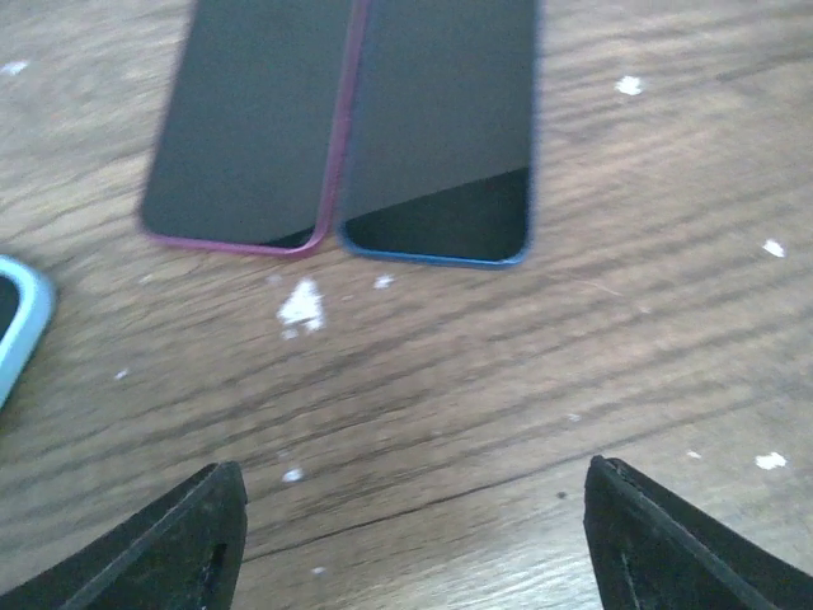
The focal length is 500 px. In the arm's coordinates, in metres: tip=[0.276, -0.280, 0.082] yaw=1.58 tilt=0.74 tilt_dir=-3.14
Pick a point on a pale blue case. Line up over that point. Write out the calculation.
Pale blue case: at (38, 292)
Spot straight below the gripper: (414, 480)
Error right in the image ≈ -0.130 m
Error up in the image ≈ 0.062 m
Image right, in the arm's axes = (cos(yaw), sin(yaw)) = (cos(1.58), sin(1.58)) = (-0.009, 1.000)
Image up, in the arm's axes = (-sin(yaw), cos(yaw)) = (-1.000, -0.009)
Move = error right × image right + error up × image up = -0.130 × (-0.009, 1.000) + 0.062 × (-1.000, -0.009) = (-0.061, -0.131) m
Goal = tip + move = (0.276, -0.280) + (-0.061, -0.131) = (0.215, -0.411) m
Length of the move = √((-0.061)² + (-0.131)²) = 0.145 m
Lined up already (within 0.02 m)? 0.145 ≥ 0.02, so no
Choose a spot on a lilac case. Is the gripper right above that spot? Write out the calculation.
Lilac case: at (339, 130)
Spot straight below the gripper: (414, 480)
Error right in the image ≈ -0.028 m
Error up in the image ≈ 0.128 m
Image right, in the arm's axes = (cos(yaw), sin(yaw)) = (cos(1.58), sin(1.58)) = (-0.009, 1.000)
Image up, in the arm's axes = (-sin(yaw), cos(yaw)) = (-1.000, -0.009)
Move = error right × image right + error up × image up = -0.028 × (-0.009, 1.000) + 0.128 × (-1.000, -0.009) = (-0.128, -0.029) m
Goal = tip + move = (0.276, -0.280) + (-0.128, -0.029) = (0.148, -0.309) m
Length of the move = √((-0.128)² + (-0.029)²) = 0.131 m
Lined up (within 0.02 m)? 0.131 ≥ 0.02, so no
